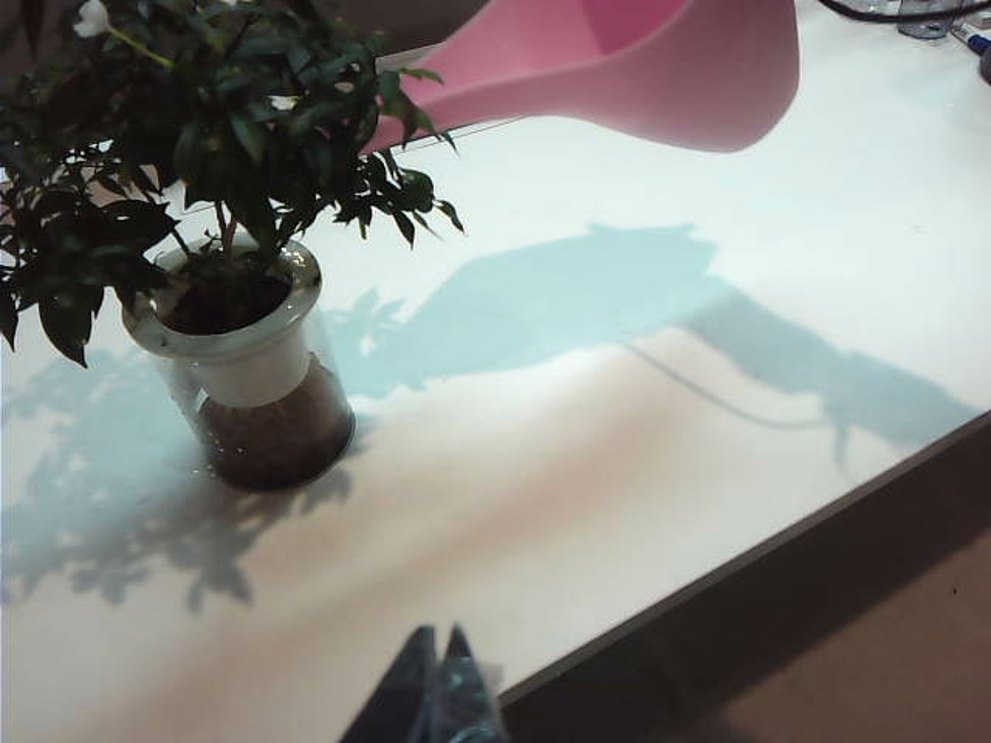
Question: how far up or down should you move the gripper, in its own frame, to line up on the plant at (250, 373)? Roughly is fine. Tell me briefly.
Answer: Go 12 cm down.

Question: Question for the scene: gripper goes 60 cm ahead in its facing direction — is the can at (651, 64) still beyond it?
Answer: No.

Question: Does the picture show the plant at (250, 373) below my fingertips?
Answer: No.

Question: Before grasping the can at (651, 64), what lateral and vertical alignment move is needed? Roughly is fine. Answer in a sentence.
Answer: For a straight-on approach to the can at (651, 64), shift the end effector 8 cm right and 4 cm up.

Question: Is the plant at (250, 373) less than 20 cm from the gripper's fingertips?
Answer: No.

